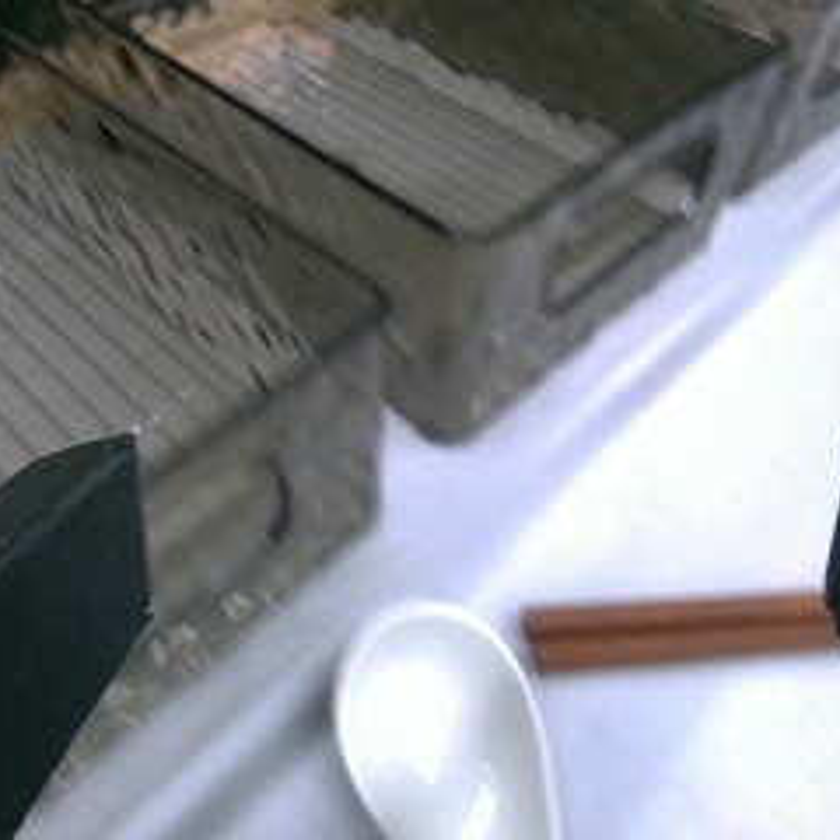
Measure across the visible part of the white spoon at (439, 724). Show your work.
True size ≈ 4.3 cm
Opposite edges: (337, 736), (536, 714)
Size in pixels = √((536 - 337)² + (736 - 714)²) = 200 px
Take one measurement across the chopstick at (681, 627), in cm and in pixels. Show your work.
True size ≈ 1.4 cm
Opposite edges: (680, 599), (683, 658)
Size in pixels = √((683 - 680)² + (658 - 599)²) = 59 px
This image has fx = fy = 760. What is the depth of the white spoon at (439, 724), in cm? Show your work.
Distance = focal length × true size / size in pixels = 760 × 4.3 / 200 = 16.3 cm
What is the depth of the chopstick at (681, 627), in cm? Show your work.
Distance = focal length × true size / size in pixels = 760 × 1.4 / 59 = 18.0 cm
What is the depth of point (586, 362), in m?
0.25
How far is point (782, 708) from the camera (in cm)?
18.1
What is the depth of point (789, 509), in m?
0.22
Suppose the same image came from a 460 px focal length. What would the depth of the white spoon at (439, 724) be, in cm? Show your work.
Distance = focal length × true size / size in pixels = 460 × 4.3 / 200 = 9.9 cm
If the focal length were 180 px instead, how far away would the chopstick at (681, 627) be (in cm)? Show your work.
Distance = focal length × true size / size in pixels = 180 × 1.4 / 59 = 4.3 cm
